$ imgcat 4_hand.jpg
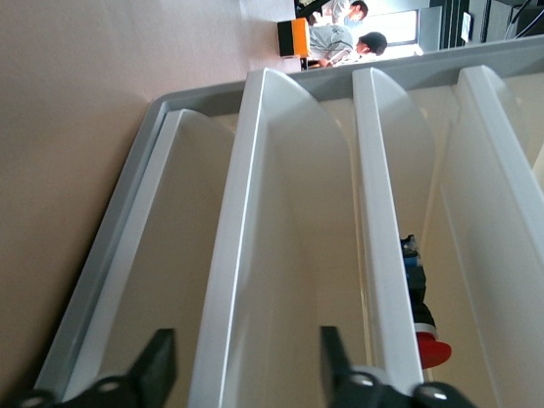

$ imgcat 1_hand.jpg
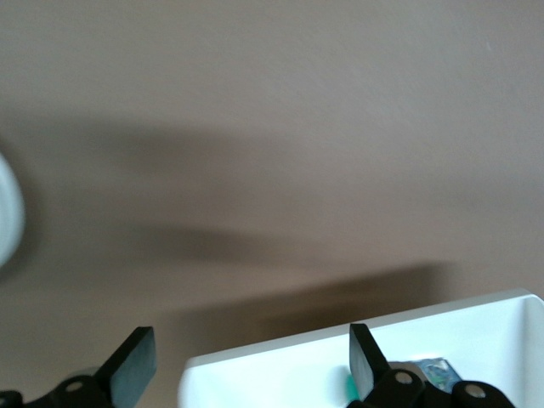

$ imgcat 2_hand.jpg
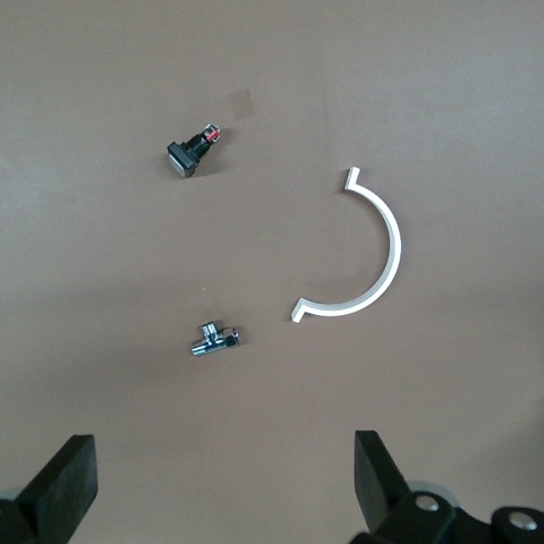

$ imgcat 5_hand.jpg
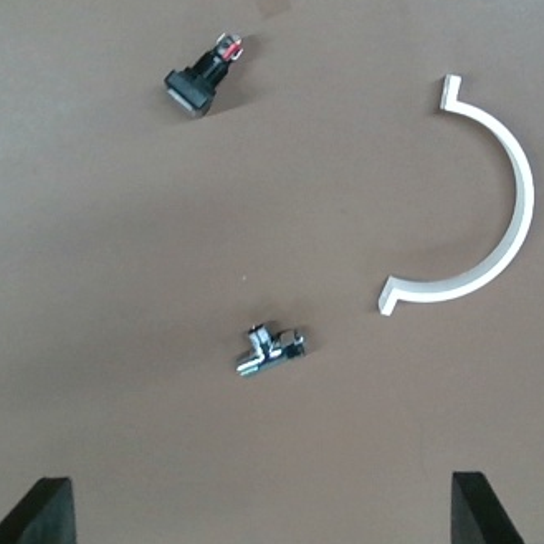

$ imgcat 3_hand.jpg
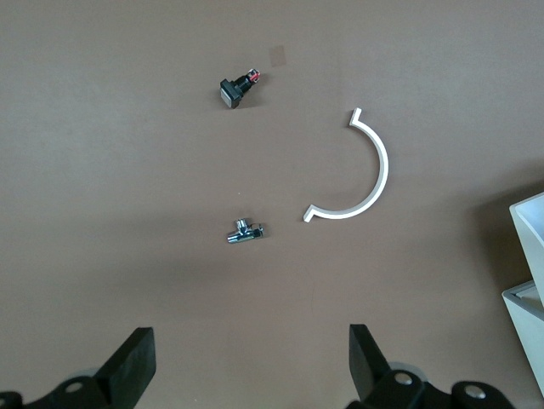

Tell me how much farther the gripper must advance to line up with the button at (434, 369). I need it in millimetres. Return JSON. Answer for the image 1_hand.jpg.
{"value_mm": 81}
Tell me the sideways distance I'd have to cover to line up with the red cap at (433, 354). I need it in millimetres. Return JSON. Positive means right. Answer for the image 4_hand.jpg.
{"right_mm": 99}
